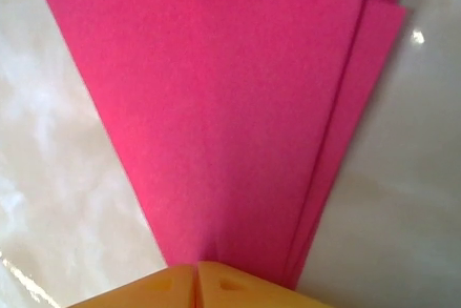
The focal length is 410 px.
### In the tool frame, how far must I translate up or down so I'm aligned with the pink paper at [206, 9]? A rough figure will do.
Move the gripper 6 cm up.

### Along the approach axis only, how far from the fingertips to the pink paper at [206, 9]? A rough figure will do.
1 cm in the pointing direction.

